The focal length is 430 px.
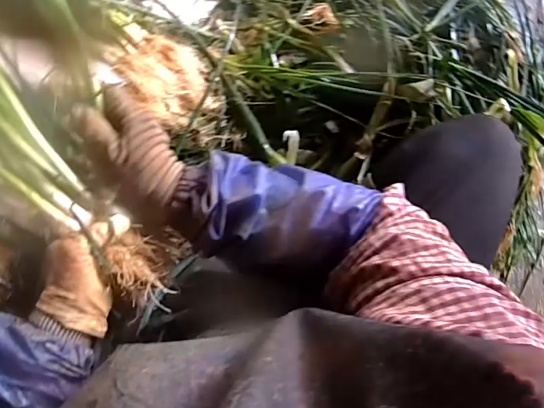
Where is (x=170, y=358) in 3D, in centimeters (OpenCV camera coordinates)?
(-6.6, 10.9, 27.7)

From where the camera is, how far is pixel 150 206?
1.231ft

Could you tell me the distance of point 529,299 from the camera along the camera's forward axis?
39.96 inches

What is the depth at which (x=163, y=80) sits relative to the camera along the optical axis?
1.994ft

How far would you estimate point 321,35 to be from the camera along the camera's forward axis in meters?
0.716

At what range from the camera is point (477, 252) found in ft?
1.547

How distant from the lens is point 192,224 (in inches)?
14.89

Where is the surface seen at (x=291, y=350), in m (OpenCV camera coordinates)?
(0.014, 0.088, 0.247)

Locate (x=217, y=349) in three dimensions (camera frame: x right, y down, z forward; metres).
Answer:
(-0.035, 0.105, 0.295)

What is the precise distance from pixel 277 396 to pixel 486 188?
1.197 feet

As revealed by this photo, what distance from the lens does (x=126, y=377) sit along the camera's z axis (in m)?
0.253

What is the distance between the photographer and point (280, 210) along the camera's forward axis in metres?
0.380

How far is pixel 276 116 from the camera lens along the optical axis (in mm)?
723
